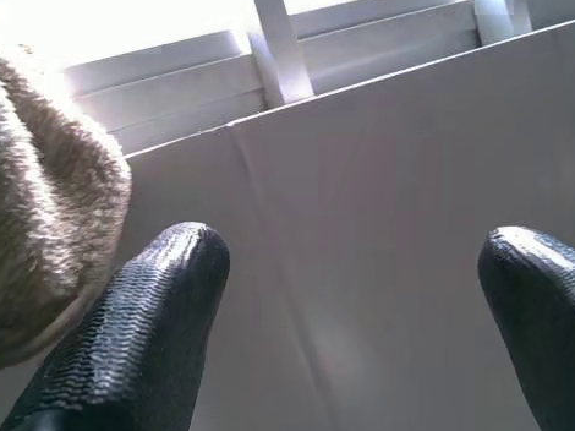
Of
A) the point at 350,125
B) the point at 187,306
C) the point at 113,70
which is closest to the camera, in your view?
the point at 187,306

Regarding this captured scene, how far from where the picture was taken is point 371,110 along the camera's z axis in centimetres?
24.7

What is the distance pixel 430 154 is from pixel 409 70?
4.5 cm

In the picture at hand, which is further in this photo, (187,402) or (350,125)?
(350,125)

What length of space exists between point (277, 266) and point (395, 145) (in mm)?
86

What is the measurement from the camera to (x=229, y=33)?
0.306m

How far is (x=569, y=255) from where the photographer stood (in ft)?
0.256

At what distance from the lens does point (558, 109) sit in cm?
27.8

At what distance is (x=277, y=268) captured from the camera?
24.4 cm

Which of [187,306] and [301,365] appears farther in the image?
[301,365]

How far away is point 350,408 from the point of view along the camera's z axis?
265 mm

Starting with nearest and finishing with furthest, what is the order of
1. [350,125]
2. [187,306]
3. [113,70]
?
[187,306], [350,125], [113,70]

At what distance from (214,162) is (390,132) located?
0.091 metres

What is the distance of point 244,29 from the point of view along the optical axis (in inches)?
12.25

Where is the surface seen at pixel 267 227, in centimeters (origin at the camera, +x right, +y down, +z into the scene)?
(-0.9, 0.5, 24.0)

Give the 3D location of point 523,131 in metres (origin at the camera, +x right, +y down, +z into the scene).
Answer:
(0.134, -0.048, 0.272)

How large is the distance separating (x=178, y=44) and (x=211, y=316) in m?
0.244

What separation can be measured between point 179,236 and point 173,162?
5.38 inches

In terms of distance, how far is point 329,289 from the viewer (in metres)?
0.253

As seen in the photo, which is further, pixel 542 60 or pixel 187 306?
pixel 542 60

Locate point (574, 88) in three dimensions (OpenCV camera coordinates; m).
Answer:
(0.170, -0.075, 0.279)

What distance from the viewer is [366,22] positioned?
1.083 feet

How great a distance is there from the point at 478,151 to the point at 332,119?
8.7 cm
